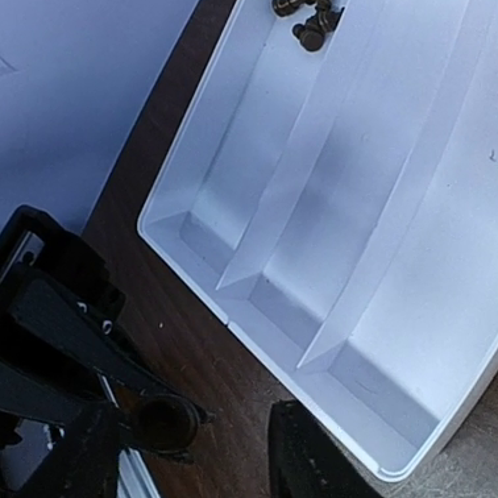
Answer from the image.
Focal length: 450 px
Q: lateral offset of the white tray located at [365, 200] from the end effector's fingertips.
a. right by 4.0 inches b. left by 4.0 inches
a.
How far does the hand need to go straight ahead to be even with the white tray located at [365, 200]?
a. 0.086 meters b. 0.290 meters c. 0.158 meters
c.
